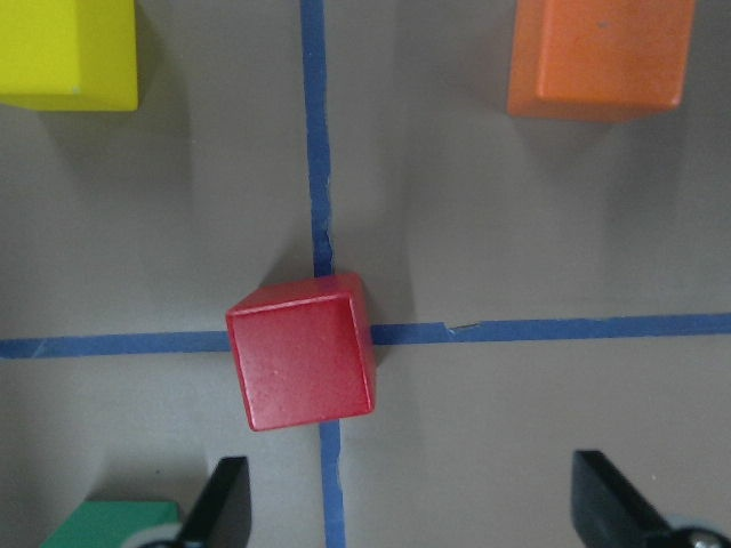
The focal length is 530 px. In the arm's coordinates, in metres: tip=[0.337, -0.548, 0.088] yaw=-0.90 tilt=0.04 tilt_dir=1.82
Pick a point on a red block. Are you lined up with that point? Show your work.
Red block: at (300, 333)
Going straight down, the gripper lands at: (400, 377)
Error right in the image: about -0.038 m
Error up in the image: about 0.033 m
Image right, in the arm's axes = (cos(yaw), sin(yaw)) = (cos(-0.90), sin(-0.90)) = (0.622, -0.783)
Image up, in the arm's axes = (-sin(yaw), cos(yaw)) = (0.783, 0.622)
Move = error right * image right + error up * image up = -0.038 * (0.622, -0.783) + 0.033 * (0.783, 0.622) = (0.002, 0.050) m
Goal = tip + move = (0.337, -0.548) + (0.002, 0.050) = (0.339, -0.498) m
Length of the move = sqrt(0.002^2 + 0.050^2) = 0.050 m
Lined up (within 0.02 m)? 0.050 >= 0.02, so no
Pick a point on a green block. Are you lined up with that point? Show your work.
Green block: at (97, 524)
Going straight down, the gripper lands at: (400, 377)
Error right in the image: about -0.142 m
Error up in the image: about -0.063 m
Image right, in the arm's axes = (cos(yaw), sin(yaw)) = (cos(-0.90), sin(-0.90)) = (0.622, -0.783)
Image up, in the arm's axes = (-sin(yaw), cos(yaw)) = (0.783, 0.622)
Move = error right * image right + error up * image up = -0.142 * (0.622, -0.783) + (-0.063) * (0.783, 0.622) = (-0.138, 0.072) m
Goal = tip + move = (0.337, -0.548) + (-0.138, 0.072) = (0.199, -0.476) m
Length of the move = sqrt((-0.138)^2 + 0.072^2) = 0.156 m
Lined up (within 0.02 m)? 0.156 >= 0.02, so no
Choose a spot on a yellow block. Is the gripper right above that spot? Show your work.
Yellow block: at (66, 50)
Going straight down, the gripper lands at: (400, 377)
Error right in the image: about -0.115 m
Error up in the image: about 0.135 m
Image right, in the arm's axes = (cos(yaw), sin(yaw)) = (cos(-0.90), sin(-0.90)) = (0.622, -0.783)
Image up, in the arm's axes = (-sin(yaw), cos(yaw)) = (0.783, 0.622)
Move = error right * image right + error up * image up = -0.115 * (0.622, -0.783) + 0.135 * (0.783, 0.622) = (0.034, 0.174) m
Goal = tip + move = (0.337, -0.548) + (0.034, 0.174) = (0.371, -0.374) m
Length of the move = sqrt(0.034^2 + 0.174^2) = 0.177 m
Lined up (within 0.02 m)? 0.177 >= 0.02, so no
